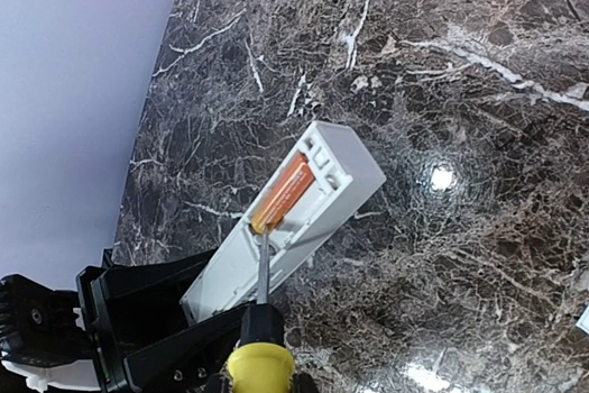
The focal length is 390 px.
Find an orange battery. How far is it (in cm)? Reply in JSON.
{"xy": [296, 177], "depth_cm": 14.5}
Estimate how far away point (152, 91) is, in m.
0.642
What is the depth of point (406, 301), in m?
0.217
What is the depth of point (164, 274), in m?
0.204
